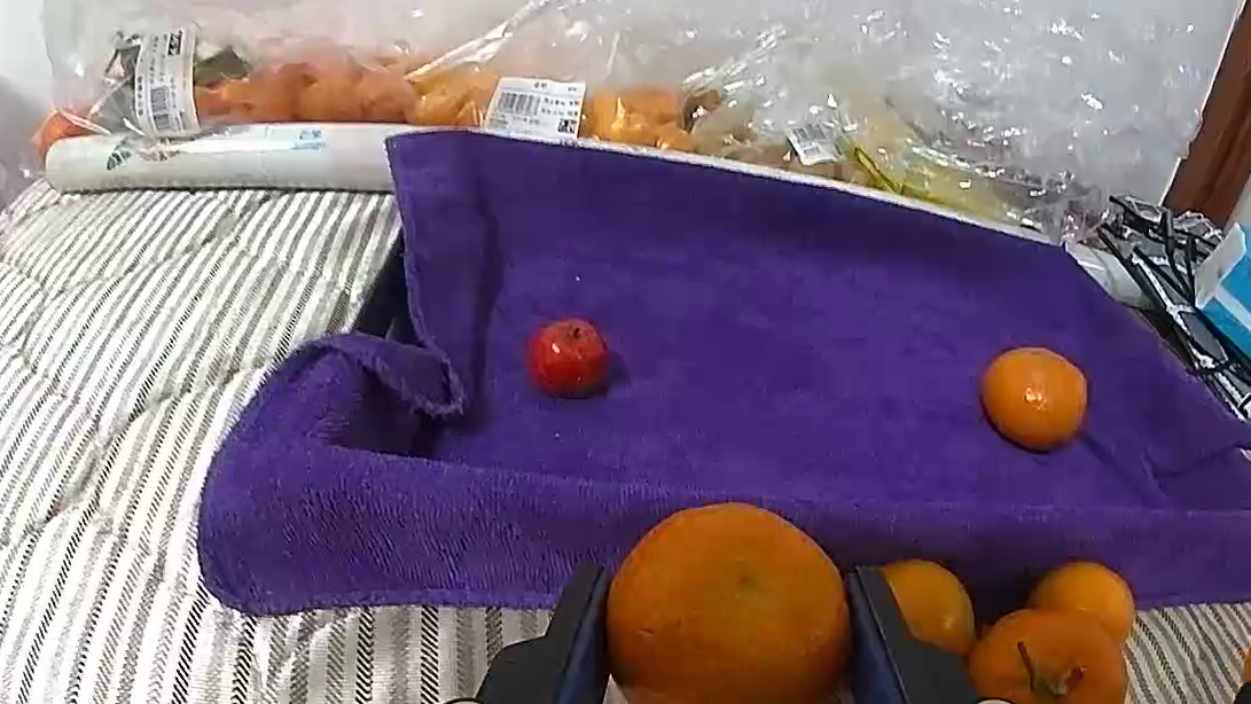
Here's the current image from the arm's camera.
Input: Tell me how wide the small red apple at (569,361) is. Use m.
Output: 0.026 metres.
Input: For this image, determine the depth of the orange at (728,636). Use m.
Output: 0.097 metres.
